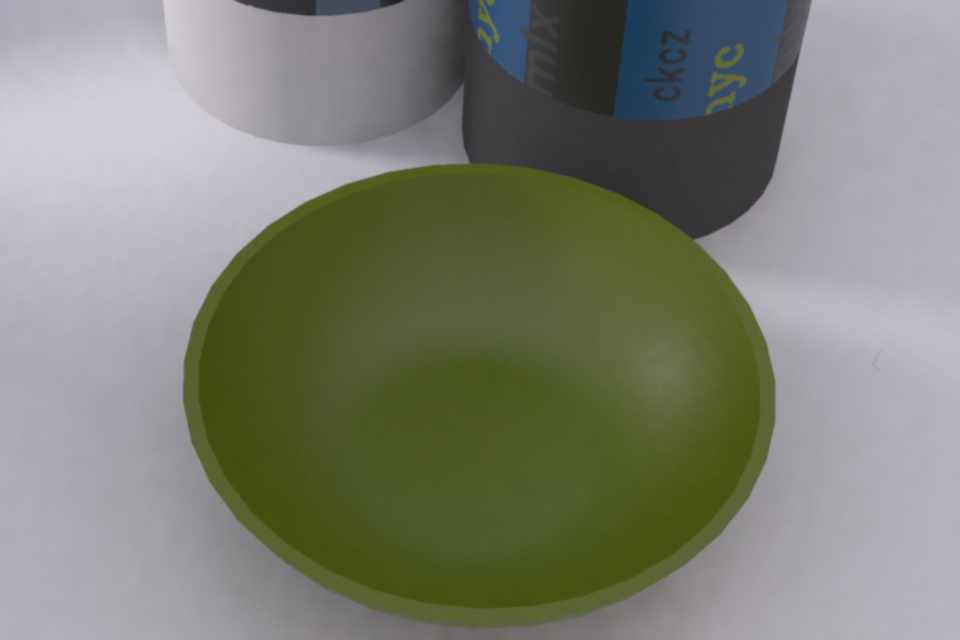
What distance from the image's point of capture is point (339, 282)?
0.424 m

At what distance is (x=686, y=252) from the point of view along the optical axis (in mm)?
415

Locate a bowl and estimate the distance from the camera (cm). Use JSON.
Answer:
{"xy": [479, 394], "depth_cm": 42.2}

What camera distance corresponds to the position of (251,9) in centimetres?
44.6

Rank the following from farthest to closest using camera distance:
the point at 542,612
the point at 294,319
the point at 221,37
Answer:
the point at 221,37 > the point at 294,319 > the point at 542,612

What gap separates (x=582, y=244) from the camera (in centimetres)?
42.8

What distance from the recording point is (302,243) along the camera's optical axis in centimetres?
41.8

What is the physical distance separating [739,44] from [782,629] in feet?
0.395

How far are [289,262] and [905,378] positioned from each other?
0.135m

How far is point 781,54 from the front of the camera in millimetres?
430

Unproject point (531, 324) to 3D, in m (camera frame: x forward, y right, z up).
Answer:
(0.431, 0.011, -0.001)

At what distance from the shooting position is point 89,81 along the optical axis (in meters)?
0.486

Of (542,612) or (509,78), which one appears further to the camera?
(509,78)

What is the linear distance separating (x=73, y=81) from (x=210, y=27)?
0.047 metres

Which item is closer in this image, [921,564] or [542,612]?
[542,612]

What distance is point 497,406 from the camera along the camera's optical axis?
0.420 m

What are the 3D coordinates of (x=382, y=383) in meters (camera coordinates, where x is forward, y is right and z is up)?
(0.422, -0.021, -0.013)

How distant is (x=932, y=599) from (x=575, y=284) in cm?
9.9
